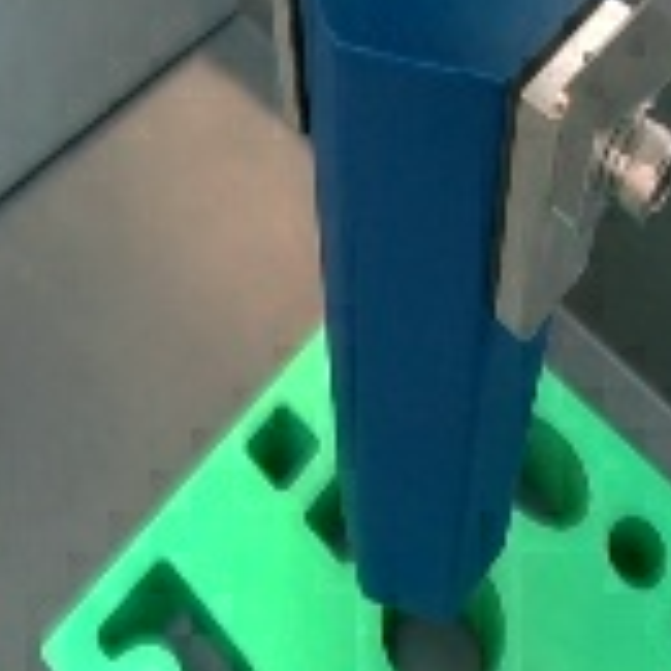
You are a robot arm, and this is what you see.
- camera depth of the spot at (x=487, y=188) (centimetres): 12.5
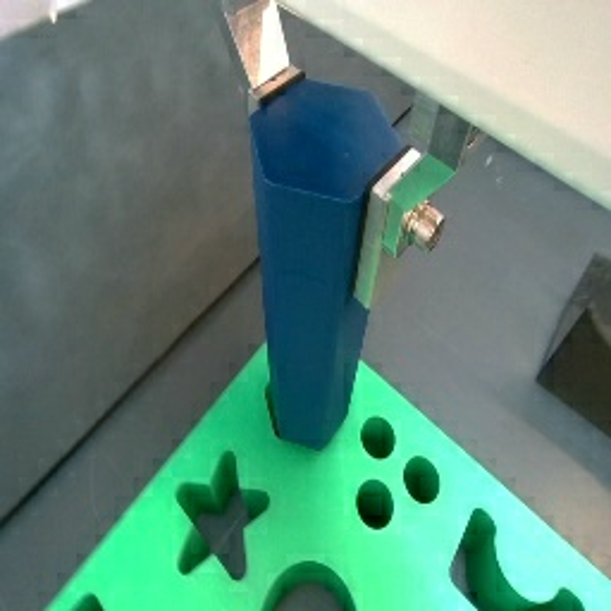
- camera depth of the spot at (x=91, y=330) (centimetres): 27.9
